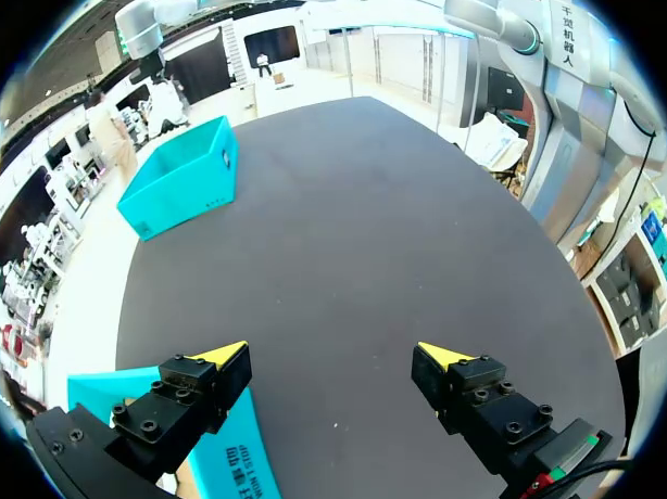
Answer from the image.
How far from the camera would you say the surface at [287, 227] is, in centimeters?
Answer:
42.7 cm
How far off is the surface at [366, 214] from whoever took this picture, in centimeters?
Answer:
42.5 cm
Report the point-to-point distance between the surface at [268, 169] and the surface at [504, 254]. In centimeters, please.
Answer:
58.3 cm
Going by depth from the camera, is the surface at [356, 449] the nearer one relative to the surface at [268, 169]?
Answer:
yes
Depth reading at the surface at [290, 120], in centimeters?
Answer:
80.9 cm
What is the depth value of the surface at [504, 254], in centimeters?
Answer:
33.7 cm
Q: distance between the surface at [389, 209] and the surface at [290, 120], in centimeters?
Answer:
64.6 cm
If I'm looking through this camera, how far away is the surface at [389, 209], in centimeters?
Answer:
42.8 cm
